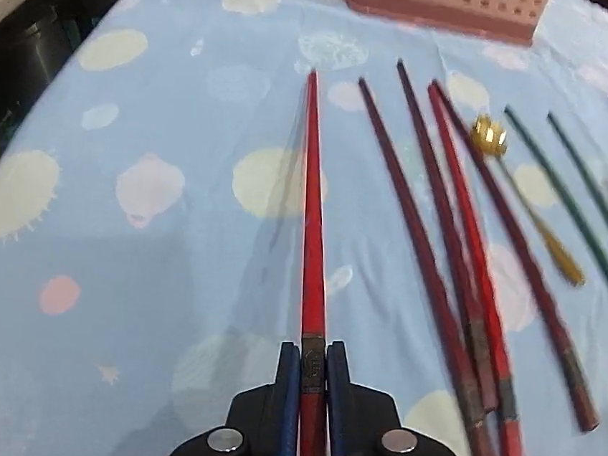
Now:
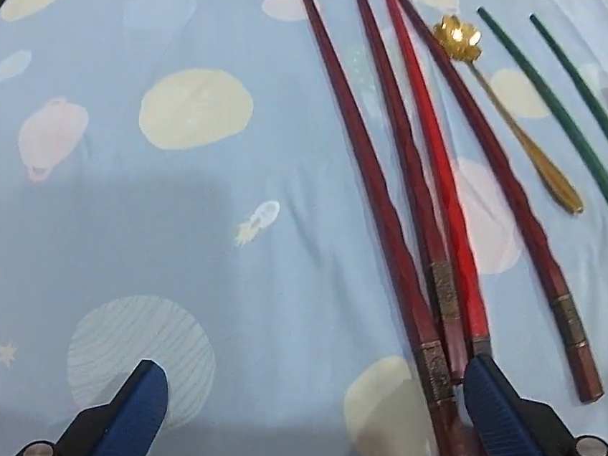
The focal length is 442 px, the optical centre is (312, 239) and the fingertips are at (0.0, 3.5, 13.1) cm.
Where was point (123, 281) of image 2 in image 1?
[224, 322]
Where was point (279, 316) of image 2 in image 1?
[355, 357]
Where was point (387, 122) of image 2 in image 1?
[434, 208]
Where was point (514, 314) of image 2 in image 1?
[530, 362]
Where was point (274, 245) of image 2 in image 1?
[350, 302]
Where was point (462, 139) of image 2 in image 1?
[491, 224]
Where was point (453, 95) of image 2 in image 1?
[484, 186]
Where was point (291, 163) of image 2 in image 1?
[360, 236]
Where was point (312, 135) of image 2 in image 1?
[376, 214]
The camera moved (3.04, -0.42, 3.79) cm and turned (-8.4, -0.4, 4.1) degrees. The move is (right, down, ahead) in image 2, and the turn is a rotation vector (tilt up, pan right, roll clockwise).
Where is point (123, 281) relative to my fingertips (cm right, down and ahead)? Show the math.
Match in image 1: (224, 322)
Lens distortion: too large to triangulate
Depth by eye ≈ 13.6 cm
Right of the camera ≈ -6.2 cm
Down from the camera ≈ 1.4 cm
From the fingertips = (right, down, depth) - fingertips = (-6.2, 1.4, 13.6) - (0.0, 3.5, 13.1) = (-6.2, -2.1, 0.5) cm
Would closing now pinch that exact spot? no
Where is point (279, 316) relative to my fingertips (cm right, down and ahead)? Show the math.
Match in image 1: (355, 357)
Lens distortion: small
Corrected for the turn = (355, 357) rotated by (8.4, 0.4, -4.1) degrees = (363, 286)
Shift in x = 363 - 279 = 84 px
Pixels from centre = 363 - 312 = 51 px
Depth = (focal length * move right - pixels from centre * move ahead) / shift = (442 * 3.04 - 51 * 3.79) / 84 = (1343.68 - 193.29) / 84 = 1150.39 / 84 = 13.7 cm
Right of the camera = (x - centre x) * depth / focal length = (279 - 312) * 13.7 / 442 = -1.0 cm
Down from the camera = (y - centre y) * depth / focal length = (316 - 239) * 13.7 / 442 = 2.4 cm
From the fingertips = (right, down, depth) - fingertips = (-1.0, 2.4, 13.7) - (0.0, 3.5, 13.1) = (-1.0, -1.1, 0.6) cm
Would closing now pinch that exact spot? maybe
